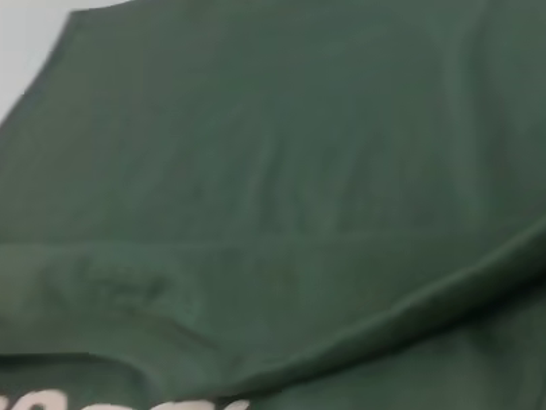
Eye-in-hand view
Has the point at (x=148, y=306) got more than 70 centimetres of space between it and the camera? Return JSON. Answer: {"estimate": false}
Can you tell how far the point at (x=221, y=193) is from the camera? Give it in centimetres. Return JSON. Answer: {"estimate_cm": 46.7}
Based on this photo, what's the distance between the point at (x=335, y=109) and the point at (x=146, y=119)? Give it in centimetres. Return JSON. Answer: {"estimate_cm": 15.4}
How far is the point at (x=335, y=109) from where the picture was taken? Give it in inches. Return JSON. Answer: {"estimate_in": 18.5}
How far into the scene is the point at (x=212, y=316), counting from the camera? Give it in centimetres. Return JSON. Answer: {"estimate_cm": 39.5}
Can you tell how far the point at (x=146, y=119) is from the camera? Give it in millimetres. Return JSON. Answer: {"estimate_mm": 565}
